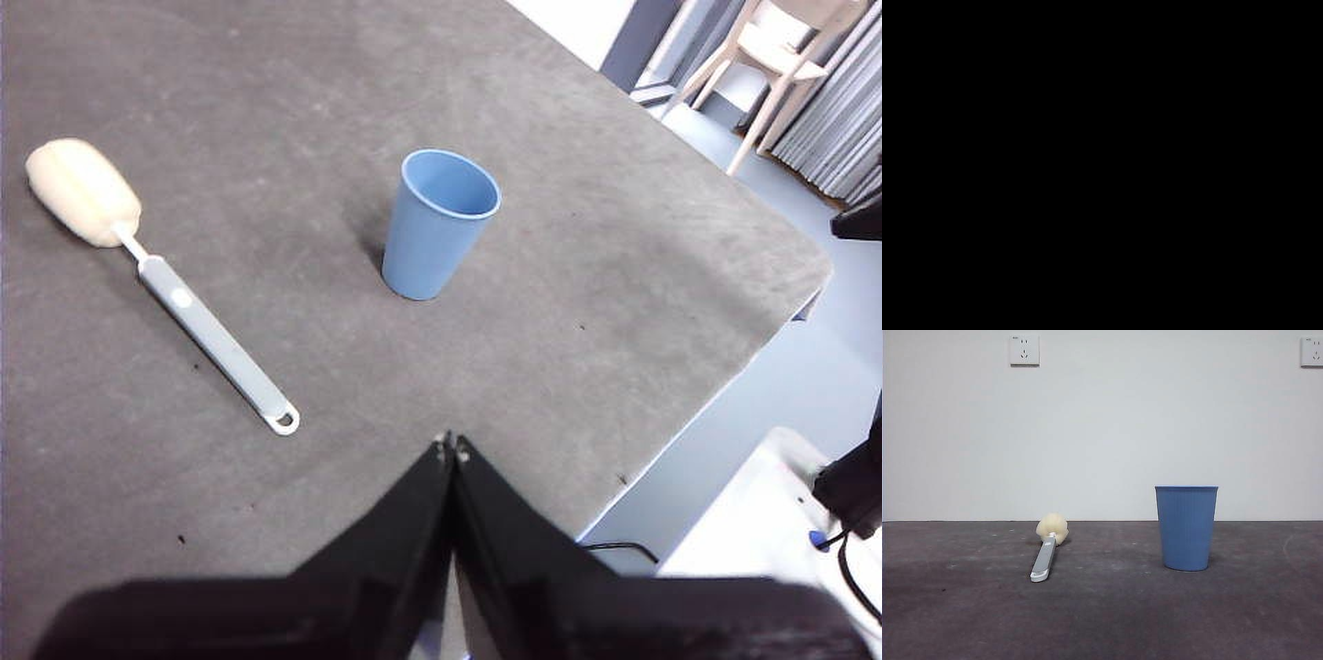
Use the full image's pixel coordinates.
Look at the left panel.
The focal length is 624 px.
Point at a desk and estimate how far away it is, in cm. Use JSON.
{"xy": [606, 317], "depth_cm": 62.8}
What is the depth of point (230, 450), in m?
0.399
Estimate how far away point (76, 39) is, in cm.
62.1
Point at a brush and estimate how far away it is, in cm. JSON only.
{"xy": [166, 282], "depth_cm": 44.2}
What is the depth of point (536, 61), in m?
1.000
